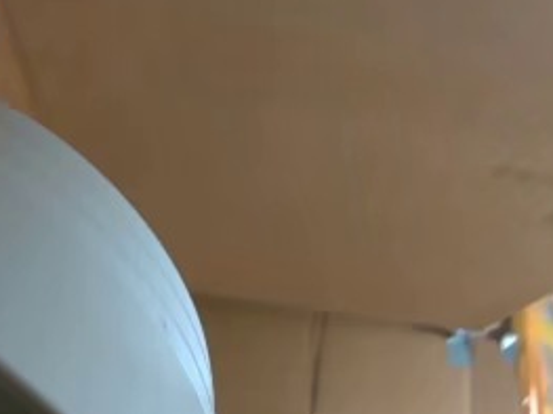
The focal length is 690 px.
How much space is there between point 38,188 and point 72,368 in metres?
0.023

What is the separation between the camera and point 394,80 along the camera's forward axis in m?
0.657

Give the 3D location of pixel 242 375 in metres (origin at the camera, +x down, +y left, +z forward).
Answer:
(0.294, 0.061, 1.187)

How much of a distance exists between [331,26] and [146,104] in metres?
0.239

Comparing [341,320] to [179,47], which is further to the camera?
[341,320]

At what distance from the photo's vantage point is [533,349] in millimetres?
1325

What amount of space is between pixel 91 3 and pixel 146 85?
123 mm

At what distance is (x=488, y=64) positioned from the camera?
0.622m

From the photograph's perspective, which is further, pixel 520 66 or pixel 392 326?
pixel 392 326

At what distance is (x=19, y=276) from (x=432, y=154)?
2.391 ft

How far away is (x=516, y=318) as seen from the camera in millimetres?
1340

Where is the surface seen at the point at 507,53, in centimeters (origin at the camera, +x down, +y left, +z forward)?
(-13.1, -19.5, 60.5)

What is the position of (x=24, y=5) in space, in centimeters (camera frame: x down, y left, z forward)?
(-18.5, 23.1, 60.8)

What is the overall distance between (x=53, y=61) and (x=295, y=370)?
0.729m

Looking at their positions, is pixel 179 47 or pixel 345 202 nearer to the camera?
pixel 179 47

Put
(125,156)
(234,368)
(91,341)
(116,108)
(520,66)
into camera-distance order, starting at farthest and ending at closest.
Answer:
(234,368), (125,156), (116,108), (520,66), (91,341)

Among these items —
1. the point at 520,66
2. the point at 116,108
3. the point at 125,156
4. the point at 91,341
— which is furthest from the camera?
the point at 125,156

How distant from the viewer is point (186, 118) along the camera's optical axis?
756 mm

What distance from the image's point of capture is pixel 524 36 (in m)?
0.585

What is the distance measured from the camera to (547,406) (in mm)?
1287

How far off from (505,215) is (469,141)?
0.568ft

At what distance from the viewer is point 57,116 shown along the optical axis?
77.8 cm

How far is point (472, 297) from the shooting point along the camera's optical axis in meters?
1.141
